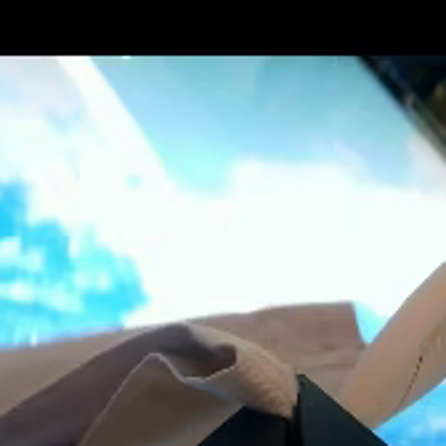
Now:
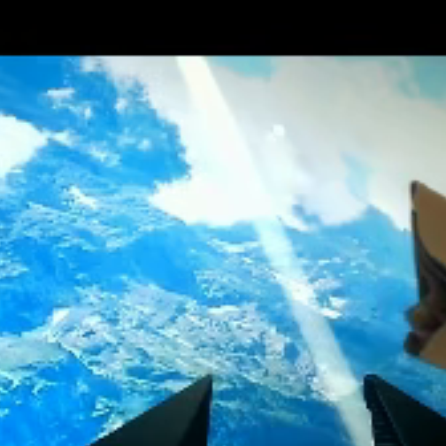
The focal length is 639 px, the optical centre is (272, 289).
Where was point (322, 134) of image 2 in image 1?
[298, 232]
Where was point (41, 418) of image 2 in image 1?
out of view
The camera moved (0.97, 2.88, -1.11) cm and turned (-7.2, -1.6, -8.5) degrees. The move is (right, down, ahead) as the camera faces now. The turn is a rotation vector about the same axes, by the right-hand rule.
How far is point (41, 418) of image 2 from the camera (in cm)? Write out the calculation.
In image 1: out of view, so can't triangulate
Estimated depth ~ 43.4 cm
